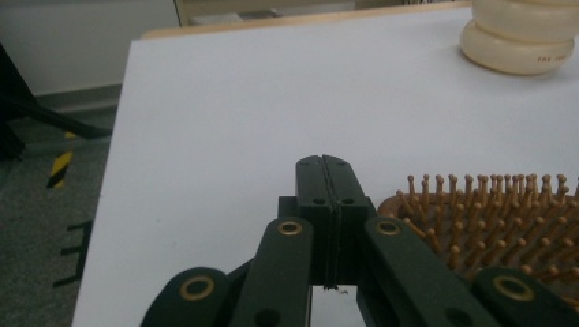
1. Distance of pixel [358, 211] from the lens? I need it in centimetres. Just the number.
7.3
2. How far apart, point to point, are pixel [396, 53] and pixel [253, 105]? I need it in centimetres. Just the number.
18.9
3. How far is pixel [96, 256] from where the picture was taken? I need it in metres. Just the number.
0.149
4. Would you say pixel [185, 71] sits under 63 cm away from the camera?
yes
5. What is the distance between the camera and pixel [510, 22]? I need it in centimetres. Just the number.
27.3
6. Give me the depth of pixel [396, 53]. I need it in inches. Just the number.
13.2
